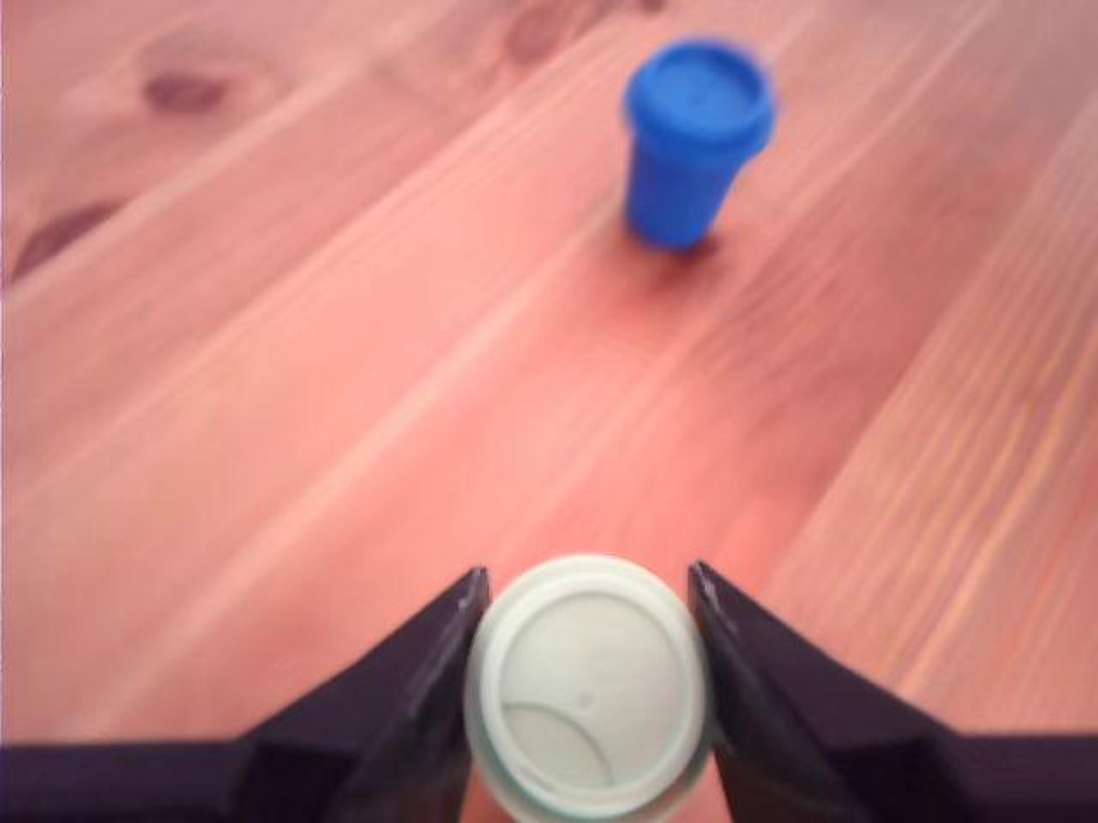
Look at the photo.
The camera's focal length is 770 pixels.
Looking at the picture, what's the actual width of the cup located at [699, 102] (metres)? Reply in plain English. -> The width of the cup located at [699, 102] is 0.031 m.
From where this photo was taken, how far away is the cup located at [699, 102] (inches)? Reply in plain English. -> In this image, the depth of the cup located at [699, 102] is roughly 7.1 in.
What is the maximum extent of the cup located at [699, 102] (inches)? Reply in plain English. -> End to end, the cup located at [699, 102] spans about 1.9 in.
